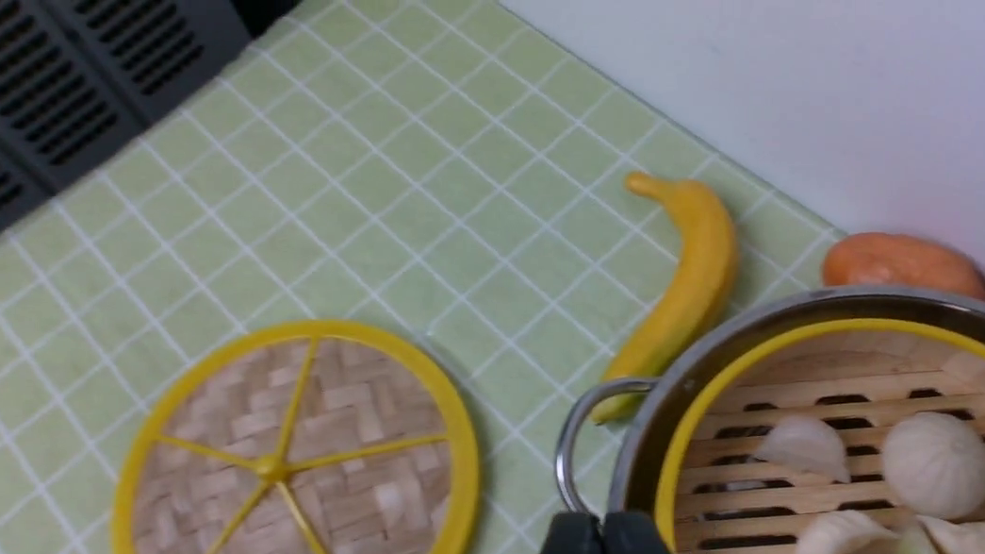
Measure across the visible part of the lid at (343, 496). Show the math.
True span ≈ 20.5 cm
Endpoints: (116, 504), (477, 492)
Span in the image = √((477 - 116)² + (504 - 492)²) = 361 px
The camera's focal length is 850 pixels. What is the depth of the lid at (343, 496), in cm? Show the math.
Depth = focal length × true span / span in the image = 850 × 20.5 / 361 = 48.3 cm
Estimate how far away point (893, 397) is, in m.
0.433
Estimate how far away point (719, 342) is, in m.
0.433
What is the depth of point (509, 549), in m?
0.477
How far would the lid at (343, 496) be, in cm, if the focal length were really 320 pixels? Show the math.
Depth = focal length × true span / span in the image = 320 × 20.5 / 361 = 18.2 cm
